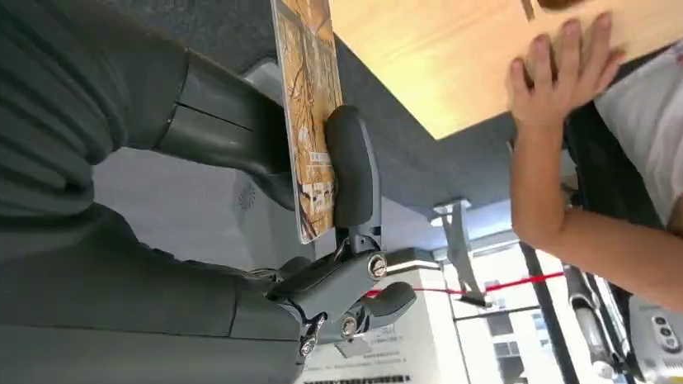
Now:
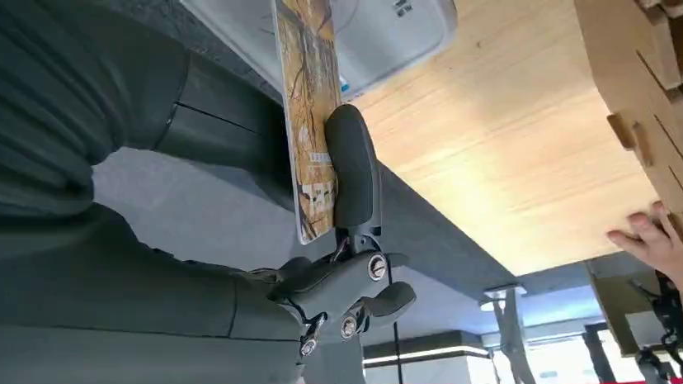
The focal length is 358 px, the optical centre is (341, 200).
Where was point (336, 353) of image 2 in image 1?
[289, 254]
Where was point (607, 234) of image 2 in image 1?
[508, 80]
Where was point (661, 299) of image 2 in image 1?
[578, 192]
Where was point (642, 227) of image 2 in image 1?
[534, 67]
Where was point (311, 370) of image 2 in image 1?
hidden
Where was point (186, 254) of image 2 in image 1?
[132, 186]
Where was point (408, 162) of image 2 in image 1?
out of view
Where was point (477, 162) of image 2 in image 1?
out of view
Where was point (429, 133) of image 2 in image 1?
out of view
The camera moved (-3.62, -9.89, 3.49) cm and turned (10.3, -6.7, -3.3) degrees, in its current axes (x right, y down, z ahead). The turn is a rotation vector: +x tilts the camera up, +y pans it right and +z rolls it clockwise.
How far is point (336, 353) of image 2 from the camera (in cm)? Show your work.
In image 1: (289, 254)
Lens distortion: small
With the camera's turn undone = (289, 254) rotated by (-10.3, 6.7, 3.3) degrees = (325, 319)
Shift in y = 319 - 353 = -34 px
Pixels from centre = 319 - 200 = 119 px
Depth = (focal length * move down - pixels from centre * move ahead) / shift = (358 * (-9.89) - 119 * 3.49) / (-34) = (-3540.62 - 415.31) / (-34) = -3955.93 / (-34) = 116.4 cm
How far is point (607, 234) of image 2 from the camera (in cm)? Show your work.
In image 1: (508, 80)
Lens distortion: small
With the camera's turn undone = (508, 80) rotated by (-10.3, 6.7, 3.3) degrees = (559, 154)
Shift in y = 154 - 234 = -80 px
Pixels from centre = 154 - 200 = -46 px
Depth = (focal length * move down - pixels from centre * move ahead) / shift = (358 * (-9.89) - (-46) * 3.49) / (-80) = (-3540.62 - (-160.54)) / (-80) = -3380.08 / (-80) = 42.3 cm
